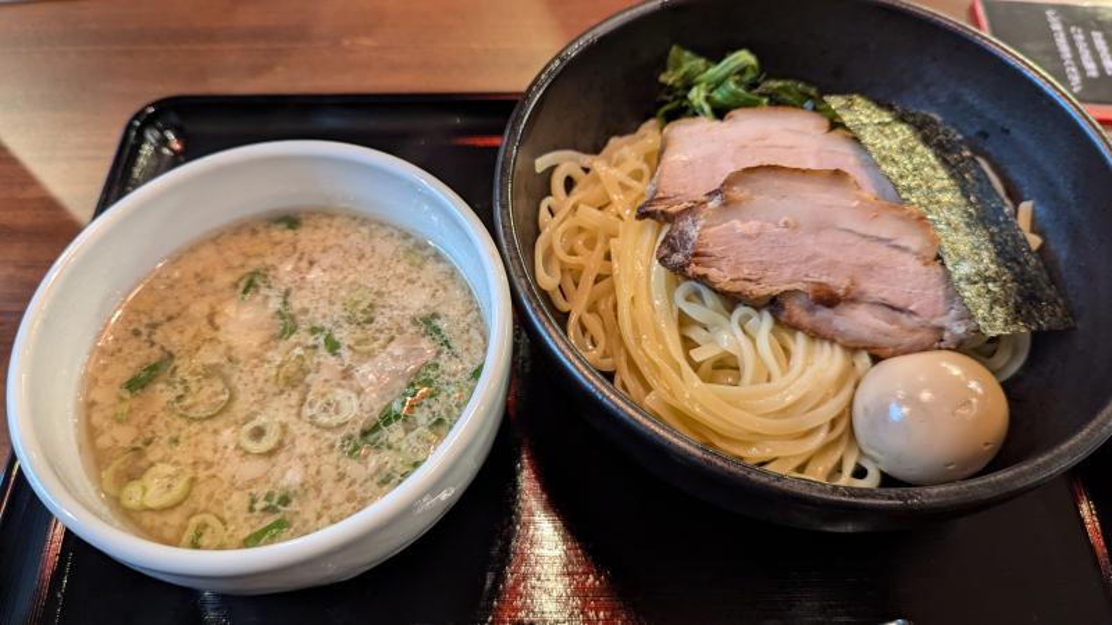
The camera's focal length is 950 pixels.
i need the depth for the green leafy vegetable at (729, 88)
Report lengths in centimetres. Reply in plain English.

Roughly 33.5 centimeters from the viewpoint.

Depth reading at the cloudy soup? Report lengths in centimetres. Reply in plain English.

Roughly 25.8 centimeters.

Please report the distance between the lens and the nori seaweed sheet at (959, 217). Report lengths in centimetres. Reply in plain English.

The depth is 29.9 centimeters.

